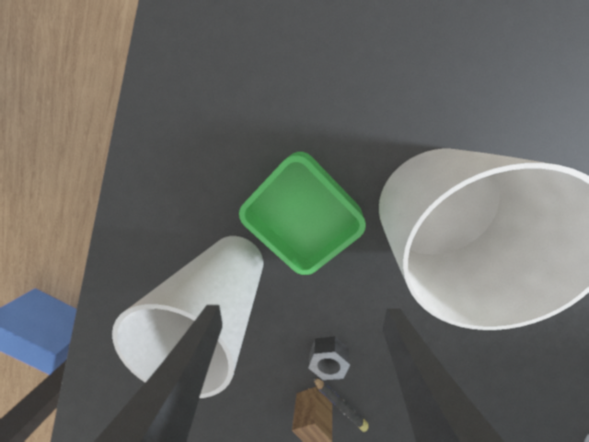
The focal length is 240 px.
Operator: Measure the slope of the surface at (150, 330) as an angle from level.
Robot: ~84°
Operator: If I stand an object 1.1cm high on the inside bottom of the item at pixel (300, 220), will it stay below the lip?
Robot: yes
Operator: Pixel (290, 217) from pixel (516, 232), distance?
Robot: ~16.4cm
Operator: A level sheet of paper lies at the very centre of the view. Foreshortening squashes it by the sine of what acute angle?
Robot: ~67°
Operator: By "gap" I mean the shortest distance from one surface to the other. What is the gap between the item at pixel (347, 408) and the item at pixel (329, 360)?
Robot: ~2.2cm
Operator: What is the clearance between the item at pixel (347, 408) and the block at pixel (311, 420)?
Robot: ~0.4cm
